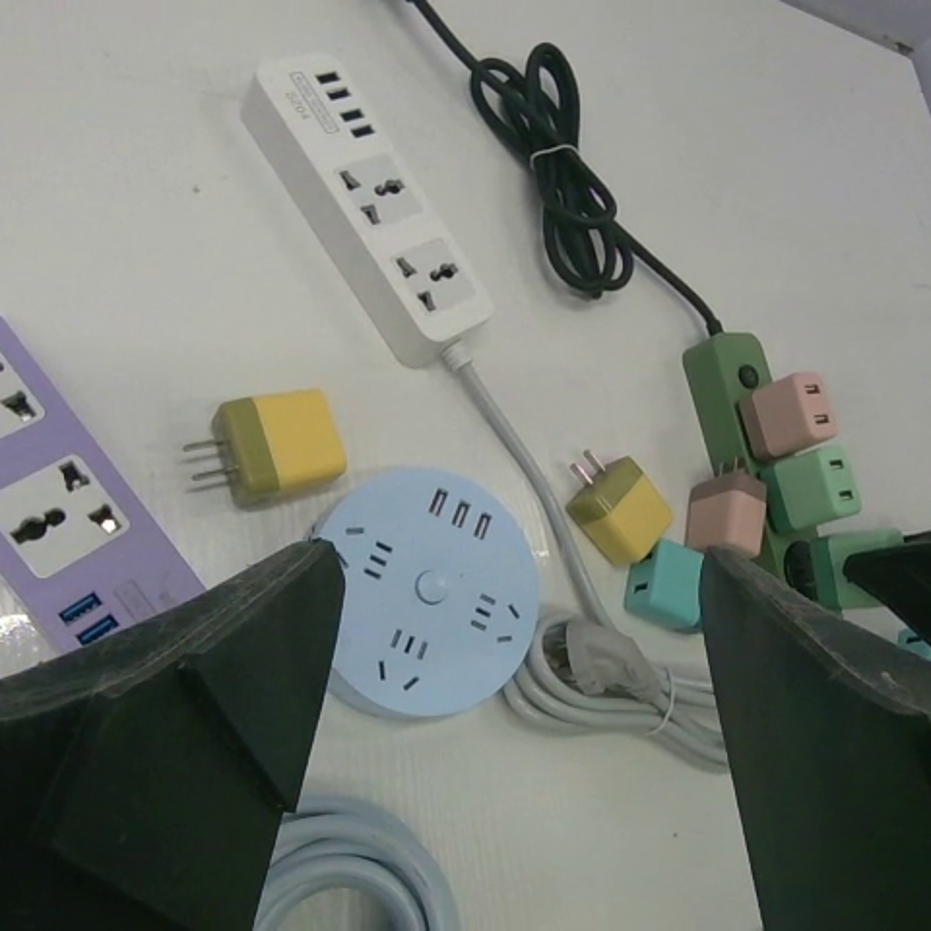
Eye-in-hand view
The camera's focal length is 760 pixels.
1. Turn the image a quarter turn anticlockwise: which of the green power strip or the plug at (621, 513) is then nearer the left-hand edge?
the green power strip
2. In the camera image, which way does the gripper travel when it goes straight from the green cube at (811, 485) over to the plug: left or right?
left
3. If this photo were cut into a left photo and a right photo, which one, right or left, would the green cube at (811, 485) mostly fit into?
right
4. After spinning the image a full circle, would the plug lie left or right of centre?
right
